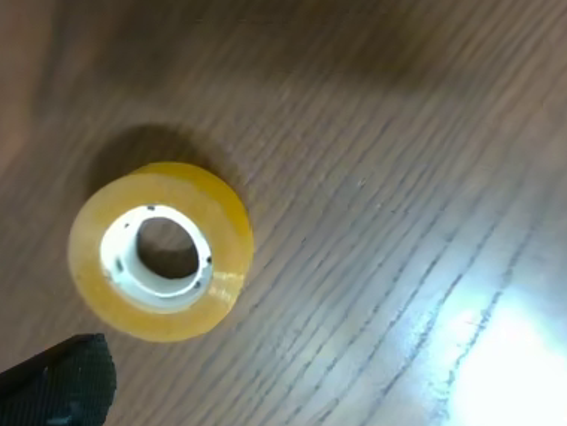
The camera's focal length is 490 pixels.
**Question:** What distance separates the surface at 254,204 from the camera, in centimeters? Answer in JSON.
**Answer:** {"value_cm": 16.7}

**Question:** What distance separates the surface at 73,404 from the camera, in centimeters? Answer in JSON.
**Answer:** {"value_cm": 8.4}

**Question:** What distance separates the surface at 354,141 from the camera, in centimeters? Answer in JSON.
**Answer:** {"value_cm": 15.8}

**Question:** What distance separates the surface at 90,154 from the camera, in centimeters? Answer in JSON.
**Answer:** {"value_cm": 16.8}

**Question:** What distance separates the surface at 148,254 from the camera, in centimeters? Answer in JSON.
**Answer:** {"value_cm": 17.6}

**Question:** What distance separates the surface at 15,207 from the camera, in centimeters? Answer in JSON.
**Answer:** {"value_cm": 17.6}

